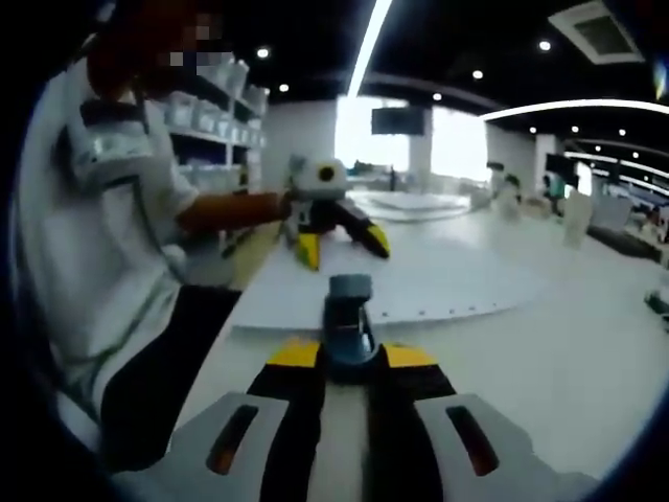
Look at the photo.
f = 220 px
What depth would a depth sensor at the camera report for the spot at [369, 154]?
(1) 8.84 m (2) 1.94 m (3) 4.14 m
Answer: (3) 4.14 m
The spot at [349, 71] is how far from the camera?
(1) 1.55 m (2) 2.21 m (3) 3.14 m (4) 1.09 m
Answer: (3) 3.14 m
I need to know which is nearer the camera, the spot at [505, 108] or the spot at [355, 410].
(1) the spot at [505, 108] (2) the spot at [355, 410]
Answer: (2) the spot at [355, 410]
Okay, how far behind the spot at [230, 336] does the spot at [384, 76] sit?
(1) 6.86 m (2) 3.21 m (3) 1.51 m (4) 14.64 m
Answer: (2) 3.21 m
